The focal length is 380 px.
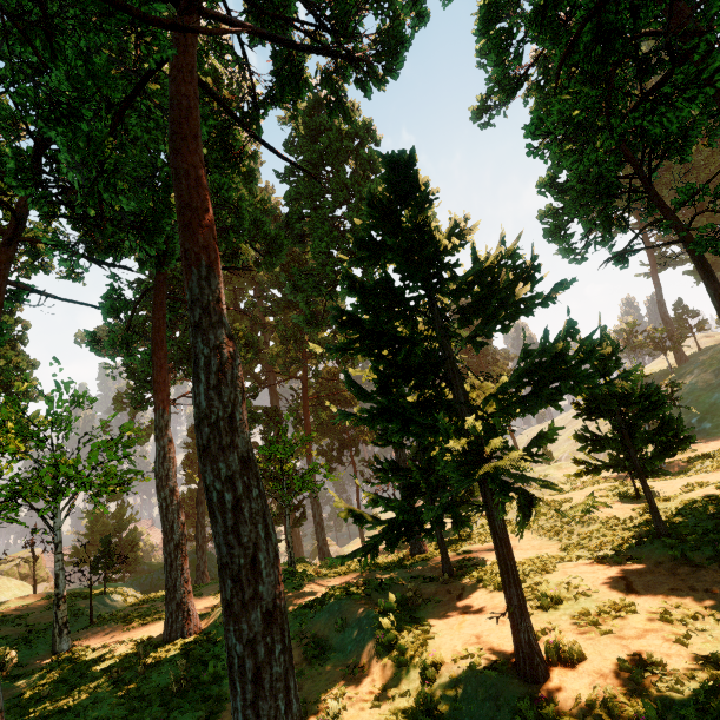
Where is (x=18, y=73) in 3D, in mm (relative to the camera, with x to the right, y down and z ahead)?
(-13963, -11695, 15064)

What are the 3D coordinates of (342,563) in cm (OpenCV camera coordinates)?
(-34, 377, 701)

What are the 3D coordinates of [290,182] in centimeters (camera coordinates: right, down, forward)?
(-453, -1153, 2422)

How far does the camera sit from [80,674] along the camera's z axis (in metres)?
13.3

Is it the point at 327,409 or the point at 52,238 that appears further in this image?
the point at 327,409

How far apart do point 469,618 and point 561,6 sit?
52.7 ft

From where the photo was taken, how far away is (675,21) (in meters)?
11.0

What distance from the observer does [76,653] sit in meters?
15.5

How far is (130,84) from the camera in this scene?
13.9 meters

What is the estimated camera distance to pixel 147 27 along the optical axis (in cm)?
600

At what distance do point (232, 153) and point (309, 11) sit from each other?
6.65 metres

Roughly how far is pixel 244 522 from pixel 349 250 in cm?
1624

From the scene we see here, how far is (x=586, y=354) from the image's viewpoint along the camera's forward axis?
6.99 meters

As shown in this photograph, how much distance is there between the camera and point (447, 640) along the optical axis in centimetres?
940

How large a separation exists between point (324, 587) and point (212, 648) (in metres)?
4.66

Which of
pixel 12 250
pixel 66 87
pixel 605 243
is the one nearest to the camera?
pixel 66 87

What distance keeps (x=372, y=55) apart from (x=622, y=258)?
49.6 feet

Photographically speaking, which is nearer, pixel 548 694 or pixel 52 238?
pixel 548 694

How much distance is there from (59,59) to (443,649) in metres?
14.3

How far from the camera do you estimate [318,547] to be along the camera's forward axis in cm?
3497

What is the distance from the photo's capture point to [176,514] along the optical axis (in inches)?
618

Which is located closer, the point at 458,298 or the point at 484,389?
the point at 458,298

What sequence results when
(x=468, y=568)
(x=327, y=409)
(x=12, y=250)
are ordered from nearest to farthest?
(x=468, y=568), (x=12, y=250), (x=327, y=409)
